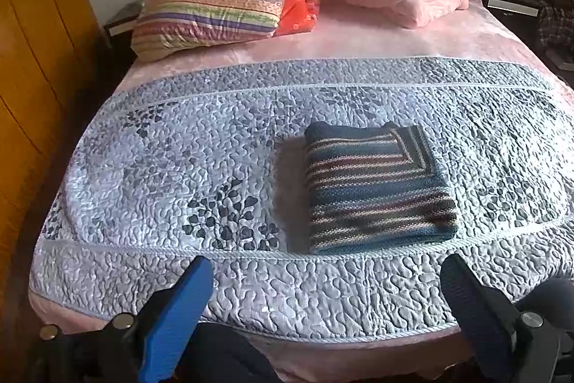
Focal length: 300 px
Which half of the picture (right or left) would you mask so that the striped knit sweater at column 377, row 187 disappears?
=> right
To move the striped knit sweater at column 377, row 187 to the centre of the picture, should it be slid right or left?
=> left
